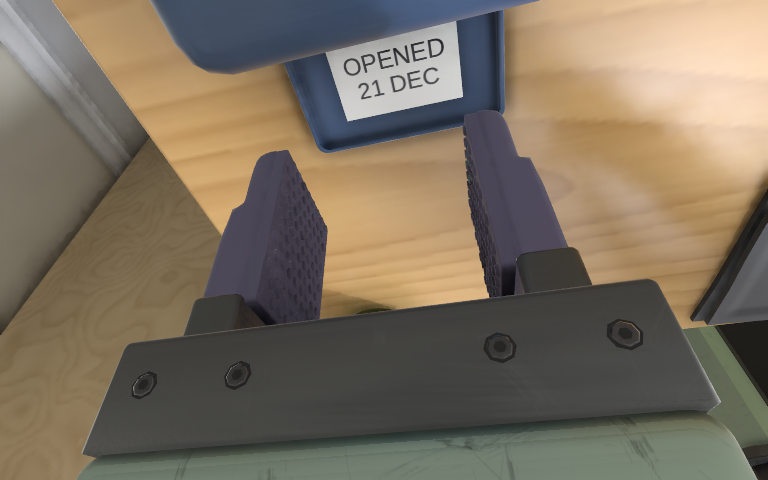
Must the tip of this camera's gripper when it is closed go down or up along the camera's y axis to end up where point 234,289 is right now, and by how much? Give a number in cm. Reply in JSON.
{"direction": "down", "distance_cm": 3.0}

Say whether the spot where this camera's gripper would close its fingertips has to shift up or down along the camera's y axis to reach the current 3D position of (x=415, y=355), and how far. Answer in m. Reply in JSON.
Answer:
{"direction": "down", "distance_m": 0.038}

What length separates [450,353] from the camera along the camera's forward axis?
0.205 feet

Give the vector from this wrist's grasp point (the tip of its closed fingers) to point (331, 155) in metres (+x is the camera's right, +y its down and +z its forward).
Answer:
(-0.031, -0.029, 0.102)

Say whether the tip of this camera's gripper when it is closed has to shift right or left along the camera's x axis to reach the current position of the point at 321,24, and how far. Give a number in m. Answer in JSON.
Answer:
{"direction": "left", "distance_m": 0.018}

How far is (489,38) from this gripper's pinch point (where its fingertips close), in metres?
0.10

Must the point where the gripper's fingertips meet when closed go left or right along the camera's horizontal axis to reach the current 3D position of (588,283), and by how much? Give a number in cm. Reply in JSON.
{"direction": "right", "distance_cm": 3.5}

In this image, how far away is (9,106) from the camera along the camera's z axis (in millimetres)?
748

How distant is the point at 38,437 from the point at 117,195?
1.745 feet

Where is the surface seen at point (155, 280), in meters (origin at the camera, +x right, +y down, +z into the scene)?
(-0.370, 0.065, 0.653)

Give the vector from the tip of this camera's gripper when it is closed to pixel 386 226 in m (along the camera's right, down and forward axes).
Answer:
(0.001, 0.010, 0.142)

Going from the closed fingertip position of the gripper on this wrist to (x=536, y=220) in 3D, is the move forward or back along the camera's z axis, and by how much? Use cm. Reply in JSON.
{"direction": "back", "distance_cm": 4.7}

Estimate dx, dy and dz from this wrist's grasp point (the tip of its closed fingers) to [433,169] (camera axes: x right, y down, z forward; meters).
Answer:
(0.028, -0.022, 0.109)

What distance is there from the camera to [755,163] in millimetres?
236

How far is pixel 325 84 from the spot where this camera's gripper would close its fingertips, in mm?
94

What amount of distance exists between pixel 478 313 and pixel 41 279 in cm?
95.5

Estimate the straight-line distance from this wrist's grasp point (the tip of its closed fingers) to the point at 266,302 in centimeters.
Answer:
5.8

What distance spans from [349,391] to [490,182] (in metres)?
0.06

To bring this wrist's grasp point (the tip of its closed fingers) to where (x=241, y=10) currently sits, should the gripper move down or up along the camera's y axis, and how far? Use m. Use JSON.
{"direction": "up", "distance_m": 0.043}

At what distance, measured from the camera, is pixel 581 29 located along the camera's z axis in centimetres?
18.4
